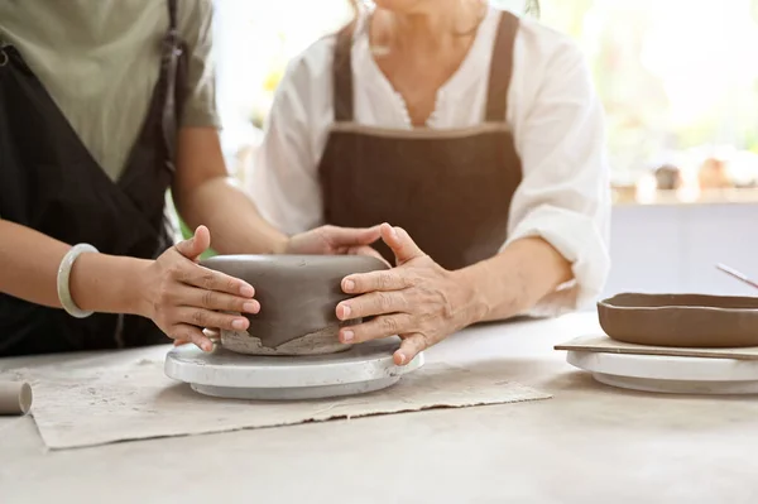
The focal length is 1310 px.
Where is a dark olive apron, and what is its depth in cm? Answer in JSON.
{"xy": [426, 169], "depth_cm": 179.2}
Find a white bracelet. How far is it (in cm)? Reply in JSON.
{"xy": [65, 279], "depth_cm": 138.2}
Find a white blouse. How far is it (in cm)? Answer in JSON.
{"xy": [532, 119], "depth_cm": 169.8}
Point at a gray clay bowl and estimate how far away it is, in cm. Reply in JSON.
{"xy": [293, 289], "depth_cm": 124.2}
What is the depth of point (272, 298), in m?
1.245
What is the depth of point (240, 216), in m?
1.655
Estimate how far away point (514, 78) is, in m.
1.718
